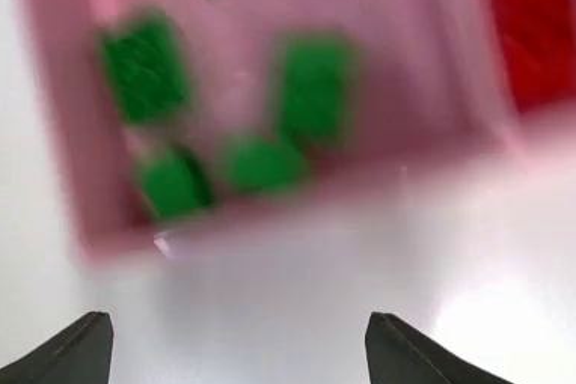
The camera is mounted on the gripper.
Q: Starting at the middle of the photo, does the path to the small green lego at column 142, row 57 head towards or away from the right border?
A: away from
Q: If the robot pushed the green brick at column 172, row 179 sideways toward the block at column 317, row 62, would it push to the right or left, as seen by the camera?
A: right
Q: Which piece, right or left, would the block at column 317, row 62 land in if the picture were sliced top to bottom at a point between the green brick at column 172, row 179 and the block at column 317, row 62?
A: right
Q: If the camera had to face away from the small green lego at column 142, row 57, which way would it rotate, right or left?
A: right
